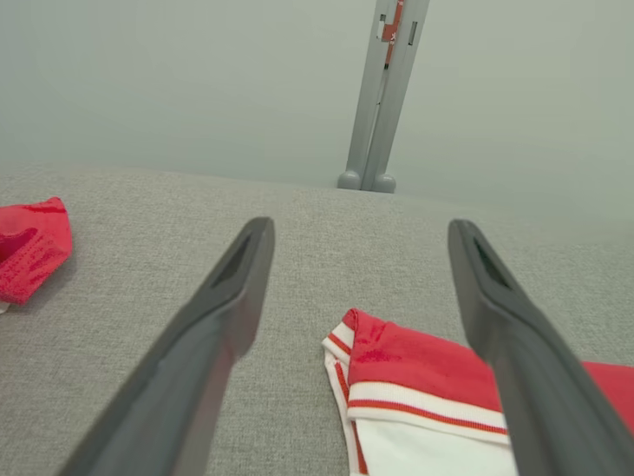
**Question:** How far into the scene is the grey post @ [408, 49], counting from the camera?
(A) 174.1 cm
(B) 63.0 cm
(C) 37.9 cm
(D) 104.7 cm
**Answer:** B

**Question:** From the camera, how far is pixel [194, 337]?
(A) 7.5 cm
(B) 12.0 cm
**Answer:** A

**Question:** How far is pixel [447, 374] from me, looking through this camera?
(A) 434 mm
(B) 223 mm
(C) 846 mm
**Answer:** B

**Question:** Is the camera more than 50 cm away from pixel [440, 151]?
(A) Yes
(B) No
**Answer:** A

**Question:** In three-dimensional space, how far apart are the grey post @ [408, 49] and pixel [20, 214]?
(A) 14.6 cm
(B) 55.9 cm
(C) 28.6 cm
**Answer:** B

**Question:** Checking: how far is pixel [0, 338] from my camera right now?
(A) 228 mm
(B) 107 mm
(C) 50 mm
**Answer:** A

